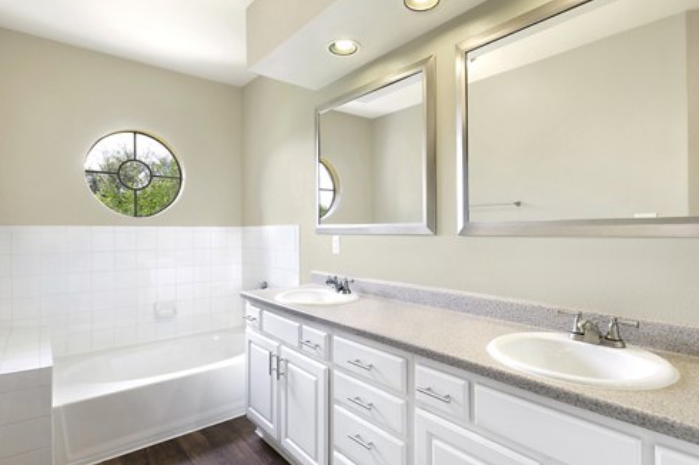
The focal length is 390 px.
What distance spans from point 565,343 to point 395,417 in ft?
2.12

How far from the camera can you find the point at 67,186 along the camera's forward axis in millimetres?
2875

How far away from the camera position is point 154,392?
2378mm

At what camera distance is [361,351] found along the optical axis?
1.55 m

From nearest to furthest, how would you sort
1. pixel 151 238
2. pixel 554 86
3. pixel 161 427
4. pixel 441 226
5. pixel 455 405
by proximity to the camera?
pixel 455 405 → pixel 554 86 → pixel 441 226 → pixel 161 427 → pixel 151 238

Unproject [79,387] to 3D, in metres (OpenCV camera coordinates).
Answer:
(-1.63, 0.94, 2.35)

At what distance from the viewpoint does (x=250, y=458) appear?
221 cm

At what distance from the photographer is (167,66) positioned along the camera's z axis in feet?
10.6

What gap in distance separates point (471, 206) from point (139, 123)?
2774mm

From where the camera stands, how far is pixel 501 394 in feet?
3.56

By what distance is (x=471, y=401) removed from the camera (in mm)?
1167

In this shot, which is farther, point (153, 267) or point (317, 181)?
point (153, 267)

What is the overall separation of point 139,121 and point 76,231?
0.99 m

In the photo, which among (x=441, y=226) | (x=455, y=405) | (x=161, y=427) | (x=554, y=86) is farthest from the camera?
(x=161, y=427)

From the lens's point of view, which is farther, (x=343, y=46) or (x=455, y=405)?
(x=343, y=46)

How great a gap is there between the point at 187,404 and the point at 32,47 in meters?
2.69

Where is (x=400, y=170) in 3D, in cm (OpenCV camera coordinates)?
(28, -34, 210)

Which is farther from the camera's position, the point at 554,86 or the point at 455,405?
the point at 554,86

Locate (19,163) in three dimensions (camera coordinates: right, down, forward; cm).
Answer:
(-229, -48, 269)

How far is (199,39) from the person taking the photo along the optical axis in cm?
276

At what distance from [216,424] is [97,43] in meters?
2.83

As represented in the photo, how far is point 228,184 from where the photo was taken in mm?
3653

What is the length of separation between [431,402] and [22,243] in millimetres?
2960
